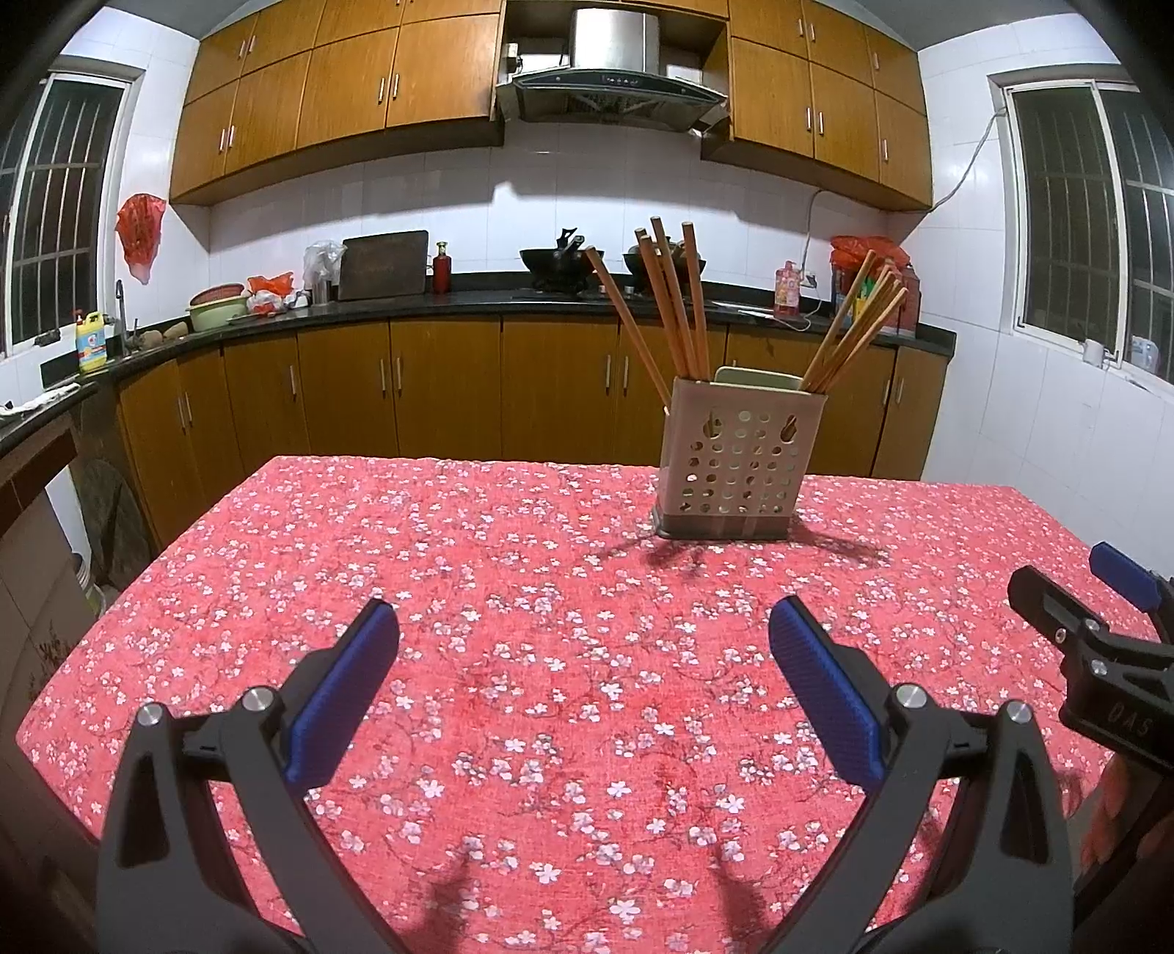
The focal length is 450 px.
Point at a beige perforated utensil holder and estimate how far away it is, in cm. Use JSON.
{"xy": [739, 432], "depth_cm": 35.9}
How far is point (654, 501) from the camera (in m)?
0.465
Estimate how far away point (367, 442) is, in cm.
151.6
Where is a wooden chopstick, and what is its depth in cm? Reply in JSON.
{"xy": [703, 356], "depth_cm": 32.0}
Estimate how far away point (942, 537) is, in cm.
40.7
